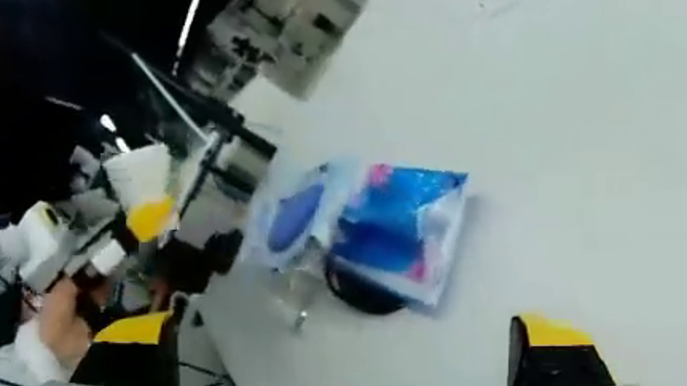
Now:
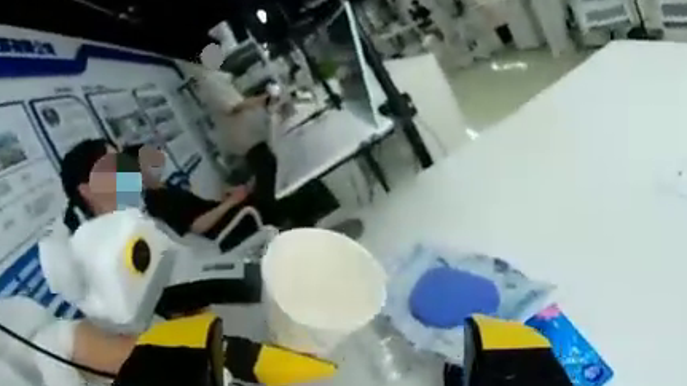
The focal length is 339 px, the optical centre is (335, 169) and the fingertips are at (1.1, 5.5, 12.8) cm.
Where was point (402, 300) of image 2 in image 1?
[264, 248]
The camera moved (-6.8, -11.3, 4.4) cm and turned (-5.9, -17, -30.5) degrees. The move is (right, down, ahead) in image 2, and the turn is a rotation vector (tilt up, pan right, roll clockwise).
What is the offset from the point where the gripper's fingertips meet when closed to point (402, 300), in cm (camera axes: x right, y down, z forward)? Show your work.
In image 1: (264, 248)
Lens distortion: too large to triangulate
Estimated depth ≈ 34.3 cm
Right of the camera ≈ 7.3 cm
Down from the camera ≈ 14.2 cm
Offset = (right, down, depth) − fingertips = (7.3, 14.2, 34.3) − (1.1, 5.5, 12.8) = (6.2, 8.7, 21.5) cm
Between the fingers? no
